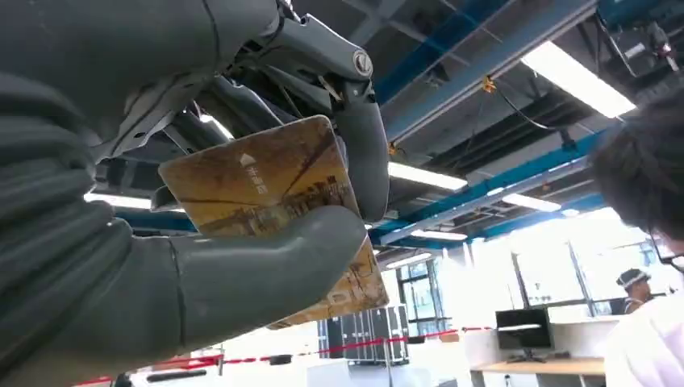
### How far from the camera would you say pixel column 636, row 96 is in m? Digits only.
2.76

